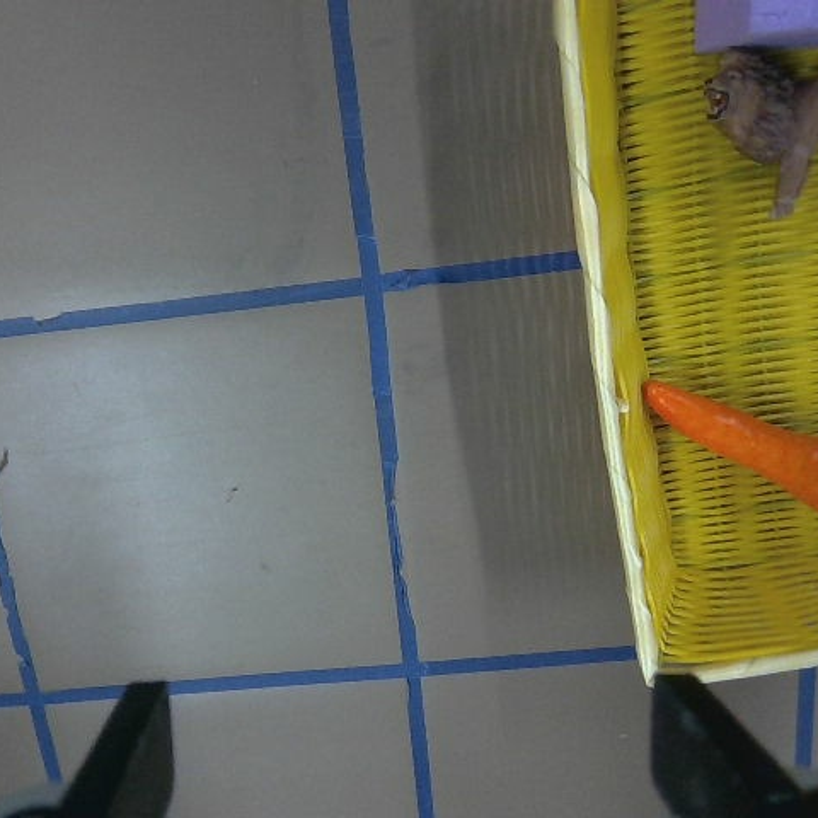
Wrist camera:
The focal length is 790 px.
Relative to the end effector, the purple block near (x=784, y=24) falls on the right.
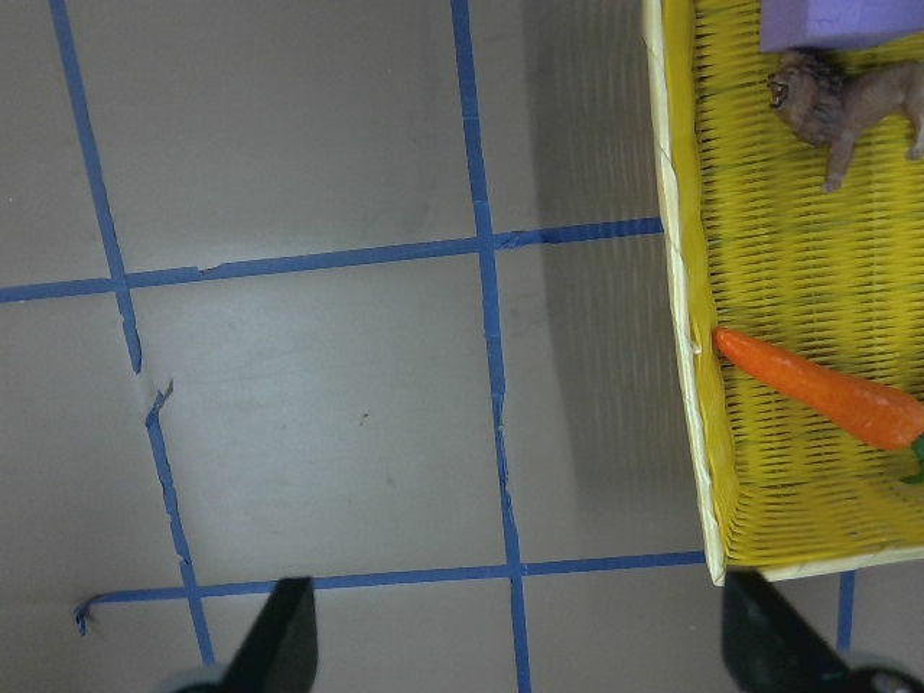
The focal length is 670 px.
Relative to the end effector, the toy lion near (x=829, y=107) falls on the right.
